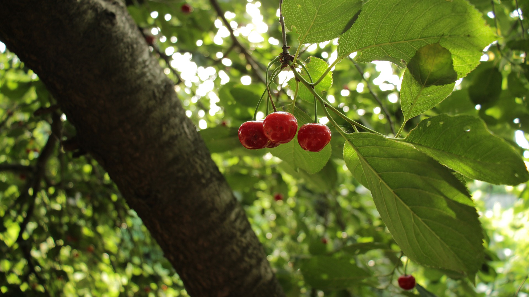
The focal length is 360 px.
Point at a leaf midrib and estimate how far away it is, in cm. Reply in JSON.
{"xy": [403, 202], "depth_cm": 18.9}
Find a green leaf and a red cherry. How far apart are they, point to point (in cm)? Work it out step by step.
Green leaf: at (421, 204), depth ≈ 18.3 cm
Red cherry: at (280, 127), depth ≈ 20.3 cm
Offset across the image ≈ 8.1 cm
Depth offset = 20.3 - 18.3 = 2.0 cm
Total distance = √(offset across the image² + depth offset²) = √(8.1² + 2.0²) = 8.3 cm
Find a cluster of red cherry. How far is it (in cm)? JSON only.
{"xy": [283, 132], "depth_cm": 20.3}
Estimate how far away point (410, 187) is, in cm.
18.6
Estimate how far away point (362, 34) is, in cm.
20.0
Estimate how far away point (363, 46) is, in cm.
20.5
